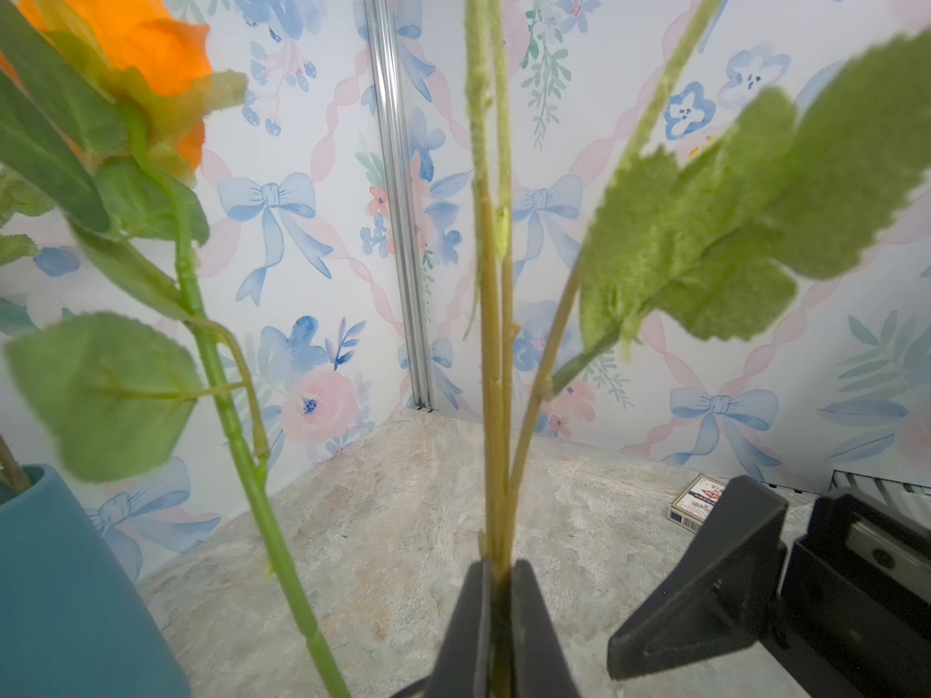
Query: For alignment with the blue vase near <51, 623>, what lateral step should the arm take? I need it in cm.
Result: 26.3 centimeters to the left.
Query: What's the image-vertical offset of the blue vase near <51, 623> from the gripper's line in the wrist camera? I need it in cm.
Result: 14.7 centimeters down.
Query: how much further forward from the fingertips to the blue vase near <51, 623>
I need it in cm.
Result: 8.2 centimeters.
